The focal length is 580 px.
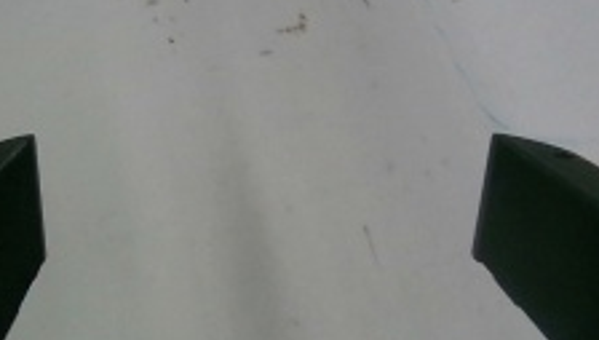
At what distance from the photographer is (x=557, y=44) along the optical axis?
0.857 ft

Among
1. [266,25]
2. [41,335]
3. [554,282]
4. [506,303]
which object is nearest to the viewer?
[554,282]

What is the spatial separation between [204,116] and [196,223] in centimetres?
4.5

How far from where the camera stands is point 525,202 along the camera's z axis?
0.314ft

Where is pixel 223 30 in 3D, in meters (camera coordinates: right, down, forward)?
(-0.033, -0.061, 0.248)

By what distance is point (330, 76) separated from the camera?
0.25 metres

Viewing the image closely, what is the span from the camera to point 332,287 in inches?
8.70

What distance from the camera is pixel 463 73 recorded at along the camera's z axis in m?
0.25

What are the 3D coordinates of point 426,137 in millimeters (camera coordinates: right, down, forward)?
(49, -13, 242)

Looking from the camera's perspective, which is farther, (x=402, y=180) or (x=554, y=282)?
(x=402, y=180)

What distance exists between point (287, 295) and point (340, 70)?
95mm

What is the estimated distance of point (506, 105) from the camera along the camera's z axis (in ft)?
0.82

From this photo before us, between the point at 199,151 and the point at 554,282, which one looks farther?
the point at 199,151

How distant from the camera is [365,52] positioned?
251 millimetres

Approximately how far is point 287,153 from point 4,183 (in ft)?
0.52

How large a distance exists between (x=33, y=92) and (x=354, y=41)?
13.9 centimetres

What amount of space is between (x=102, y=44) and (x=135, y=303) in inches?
4.38

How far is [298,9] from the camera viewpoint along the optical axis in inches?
10.03

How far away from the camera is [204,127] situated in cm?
23.4

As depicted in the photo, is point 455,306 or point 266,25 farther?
point 266,25

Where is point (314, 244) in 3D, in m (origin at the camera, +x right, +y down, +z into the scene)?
(0.005, 0.028, 0.225)

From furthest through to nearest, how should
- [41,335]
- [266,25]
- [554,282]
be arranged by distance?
1. [266,25]
2. [41,335]
3. [554,282]

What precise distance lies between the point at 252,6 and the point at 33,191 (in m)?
0.18
